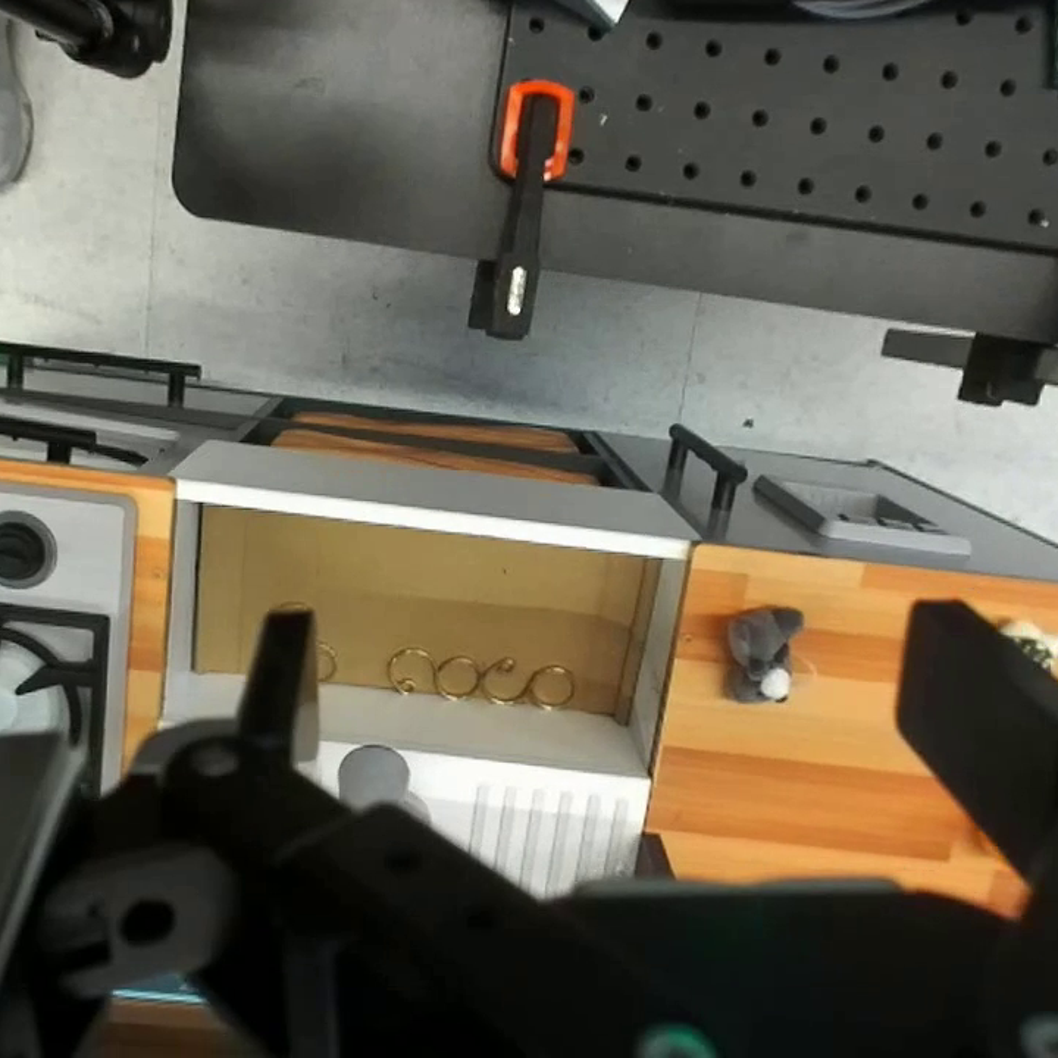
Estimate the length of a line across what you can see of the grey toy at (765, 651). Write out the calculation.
Real span: about 6.0 cm
Edge pixels: (765, 607), (765, 700)
Span in the image = 700 - 607 = 93 px
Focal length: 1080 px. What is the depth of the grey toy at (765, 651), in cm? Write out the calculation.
Depth = focal length * real span / span in the image = 1080 * 6.0 / 93 = 69.7 cm
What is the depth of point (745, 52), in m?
0.481
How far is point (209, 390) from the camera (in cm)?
120.4
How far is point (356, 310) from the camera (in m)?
1.220
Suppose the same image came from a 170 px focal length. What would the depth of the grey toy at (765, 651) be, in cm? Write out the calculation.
Depth = focal length * real span / span in the image = 170 * 6.0 / 93 = 11.0 cm
